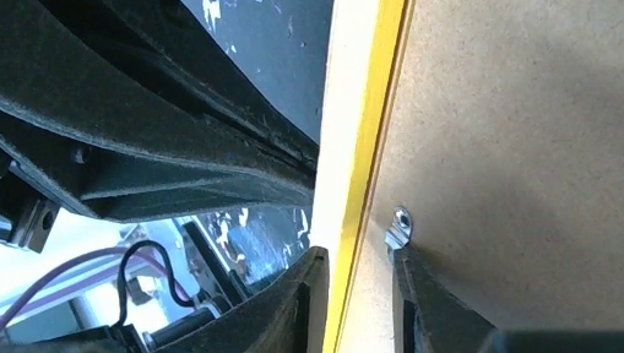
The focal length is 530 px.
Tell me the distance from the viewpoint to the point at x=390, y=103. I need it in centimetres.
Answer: 13.0 cm
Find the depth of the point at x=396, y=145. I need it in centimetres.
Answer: 13.5 cm
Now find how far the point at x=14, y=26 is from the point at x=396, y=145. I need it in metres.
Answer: 0.083 m
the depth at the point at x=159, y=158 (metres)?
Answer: 0.137 m
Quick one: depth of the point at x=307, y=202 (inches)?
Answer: 6.9 in
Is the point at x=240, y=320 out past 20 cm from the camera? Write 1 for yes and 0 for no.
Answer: 0
